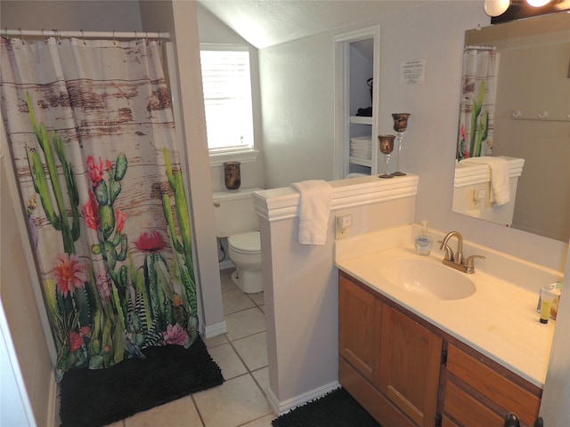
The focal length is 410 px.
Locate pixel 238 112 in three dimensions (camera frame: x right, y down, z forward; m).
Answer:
(-0.43, -0.93, 3.74)

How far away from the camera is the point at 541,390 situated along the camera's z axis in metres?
1.17

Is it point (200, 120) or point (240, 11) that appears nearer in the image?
point (200, 120)

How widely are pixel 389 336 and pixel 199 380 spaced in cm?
120

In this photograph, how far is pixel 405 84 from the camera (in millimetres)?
2057

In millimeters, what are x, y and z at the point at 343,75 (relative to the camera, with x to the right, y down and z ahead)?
(387, -919, 2691)

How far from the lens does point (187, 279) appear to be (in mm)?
2605

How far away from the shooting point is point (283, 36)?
3143 millimetres

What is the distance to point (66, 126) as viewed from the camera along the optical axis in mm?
2186

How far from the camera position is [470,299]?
5.31ft

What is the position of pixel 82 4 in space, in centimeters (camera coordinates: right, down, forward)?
(-144, -149, 289)

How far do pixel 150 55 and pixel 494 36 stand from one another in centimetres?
175

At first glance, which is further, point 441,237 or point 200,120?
point 200,120

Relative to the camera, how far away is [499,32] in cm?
161

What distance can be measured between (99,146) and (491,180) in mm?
2023

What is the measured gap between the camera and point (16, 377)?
149 cm

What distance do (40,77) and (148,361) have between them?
1.74 metres

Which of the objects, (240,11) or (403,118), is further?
(240,11)

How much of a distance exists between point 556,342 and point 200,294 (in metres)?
2.30

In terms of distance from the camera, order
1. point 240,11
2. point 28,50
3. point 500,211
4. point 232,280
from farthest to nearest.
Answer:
point 232,280, point 240,11, point 28,50, point 500,211

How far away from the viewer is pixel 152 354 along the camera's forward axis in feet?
8.53

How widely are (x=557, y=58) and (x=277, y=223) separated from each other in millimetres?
1226

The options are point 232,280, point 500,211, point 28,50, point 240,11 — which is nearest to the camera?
point 500,211
